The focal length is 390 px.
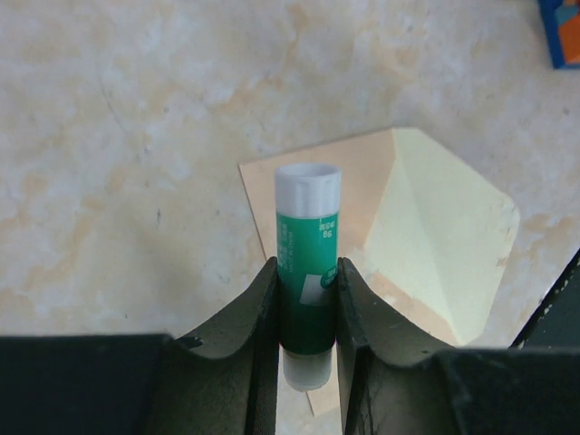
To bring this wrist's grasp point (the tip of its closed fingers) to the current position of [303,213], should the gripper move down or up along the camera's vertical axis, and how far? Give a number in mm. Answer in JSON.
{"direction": "up", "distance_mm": 21}

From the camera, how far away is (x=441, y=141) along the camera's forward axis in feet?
0.933

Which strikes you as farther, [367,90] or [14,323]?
[367,90]

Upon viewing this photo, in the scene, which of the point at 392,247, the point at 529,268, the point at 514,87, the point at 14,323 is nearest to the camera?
the point at 14,323

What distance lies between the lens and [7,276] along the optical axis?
209 millimetres

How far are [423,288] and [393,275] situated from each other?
0.080ft

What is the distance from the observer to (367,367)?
0.229 ft

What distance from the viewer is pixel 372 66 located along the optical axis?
0.279 m

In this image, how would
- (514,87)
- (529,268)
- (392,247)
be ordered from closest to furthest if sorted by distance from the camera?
(392,247) → (529,268) → (514,87)

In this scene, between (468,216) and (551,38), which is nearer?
(468,216)

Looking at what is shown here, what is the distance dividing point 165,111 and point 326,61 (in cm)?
11.4

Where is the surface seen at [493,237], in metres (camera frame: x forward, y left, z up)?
(0.280, -0.150, -0.015)

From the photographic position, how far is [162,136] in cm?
23.7

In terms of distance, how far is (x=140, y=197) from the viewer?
230 mm

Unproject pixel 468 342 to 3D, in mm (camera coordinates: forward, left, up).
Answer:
(268, -125, -88)

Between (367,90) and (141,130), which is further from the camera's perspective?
(367,90)

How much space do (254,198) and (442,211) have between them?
0.136m

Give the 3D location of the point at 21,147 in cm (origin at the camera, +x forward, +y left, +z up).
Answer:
(21.9, 14.6, 3.8)

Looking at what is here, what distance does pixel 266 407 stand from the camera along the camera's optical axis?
0.096 meters

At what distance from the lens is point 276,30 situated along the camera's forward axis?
265 mm

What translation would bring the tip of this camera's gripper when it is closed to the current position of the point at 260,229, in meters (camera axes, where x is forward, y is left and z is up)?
(0.094, 0.026, 0.012)

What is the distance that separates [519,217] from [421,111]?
106 mm

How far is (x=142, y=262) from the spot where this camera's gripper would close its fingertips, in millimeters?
119

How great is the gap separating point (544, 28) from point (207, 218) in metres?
0.329

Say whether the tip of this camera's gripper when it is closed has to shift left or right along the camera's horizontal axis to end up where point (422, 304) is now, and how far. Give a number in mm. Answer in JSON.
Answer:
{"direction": "right", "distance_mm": 83}

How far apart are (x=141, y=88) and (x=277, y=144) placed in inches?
3.46

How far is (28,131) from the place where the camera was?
22.0cm
